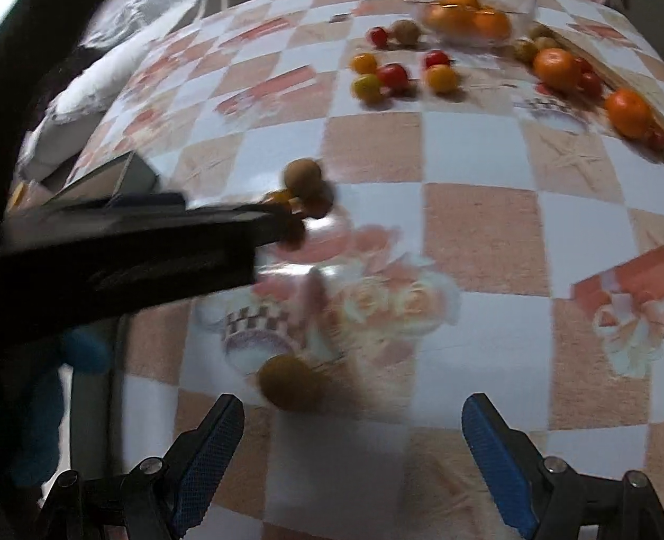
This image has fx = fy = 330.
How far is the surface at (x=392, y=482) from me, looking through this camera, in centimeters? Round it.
roughly 12 cm
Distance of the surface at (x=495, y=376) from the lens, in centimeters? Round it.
roughly 13 cm
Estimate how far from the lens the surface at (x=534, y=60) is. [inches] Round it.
roughly 7 in
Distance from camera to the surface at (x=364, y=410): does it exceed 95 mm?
yep
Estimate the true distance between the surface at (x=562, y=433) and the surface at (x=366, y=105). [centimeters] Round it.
roughly 23 cm
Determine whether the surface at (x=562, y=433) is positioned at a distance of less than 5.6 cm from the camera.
nope
